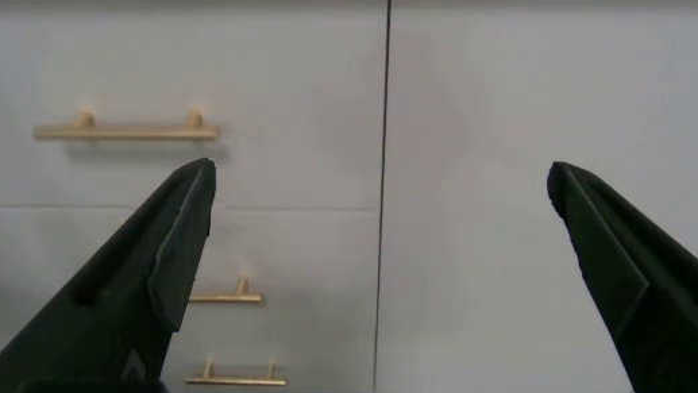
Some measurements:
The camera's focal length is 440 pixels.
Does the gap between the lens and pixel (212, 330) exceed 20 centimetres?
Yes
Estimate the distance between the camera and pixel (303, 76). (Unit: centimeters) Reply in plain English.
The depth at pixel (303, 76) is 28.3 centimetres.
How far from the camera would you say pixel (305, 191) is? (Unit: centimeters) Reply in plain English.
Pixel (305, 191) has a depth from the camera of 36.2 centimetres.
